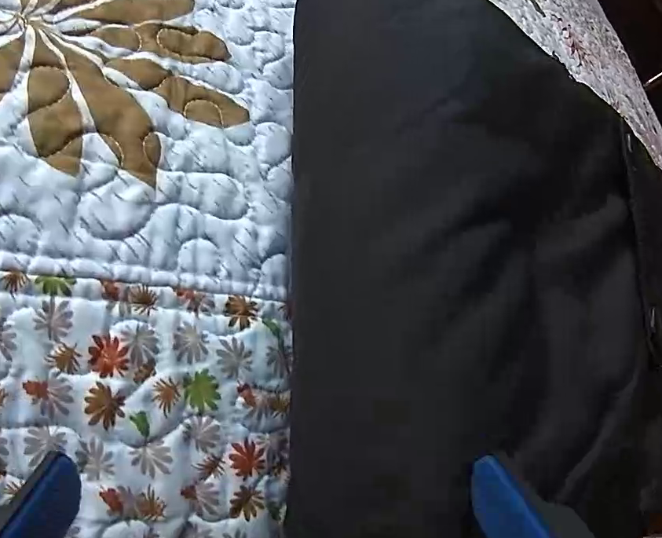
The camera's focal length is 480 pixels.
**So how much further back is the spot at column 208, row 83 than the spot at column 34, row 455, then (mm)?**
79 mm

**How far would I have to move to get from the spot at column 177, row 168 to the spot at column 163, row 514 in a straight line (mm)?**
121 mm

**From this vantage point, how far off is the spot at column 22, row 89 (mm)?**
138 mm

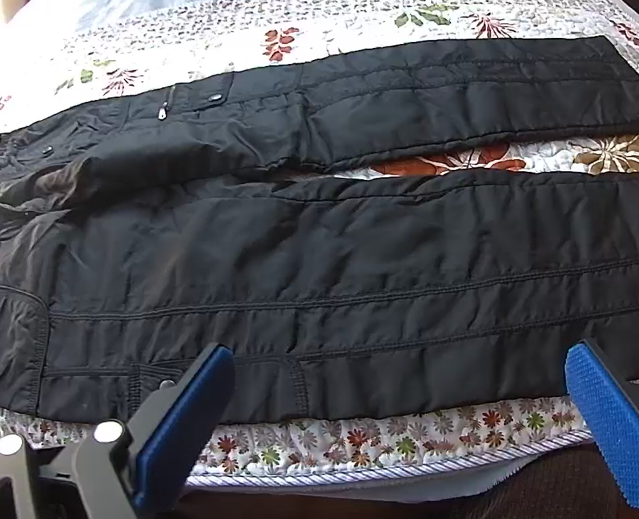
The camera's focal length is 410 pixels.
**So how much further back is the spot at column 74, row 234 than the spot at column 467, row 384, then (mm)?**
114 mm

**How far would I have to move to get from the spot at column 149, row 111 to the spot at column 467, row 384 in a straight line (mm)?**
488 mm

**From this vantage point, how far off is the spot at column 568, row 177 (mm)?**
327 mm

